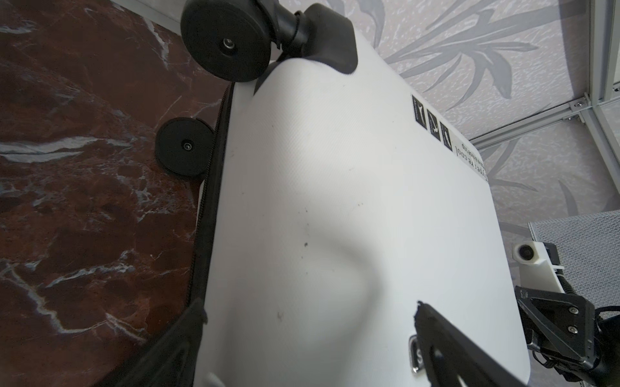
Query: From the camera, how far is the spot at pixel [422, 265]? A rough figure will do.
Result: 14 centimeters
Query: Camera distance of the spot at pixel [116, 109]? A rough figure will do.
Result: 24 centimeters
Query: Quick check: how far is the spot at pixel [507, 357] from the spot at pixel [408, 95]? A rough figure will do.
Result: 24 centimeters
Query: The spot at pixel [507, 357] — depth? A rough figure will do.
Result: 20 centimeters
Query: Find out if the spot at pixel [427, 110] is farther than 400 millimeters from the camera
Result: No
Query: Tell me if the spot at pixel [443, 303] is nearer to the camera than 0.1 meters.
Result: No
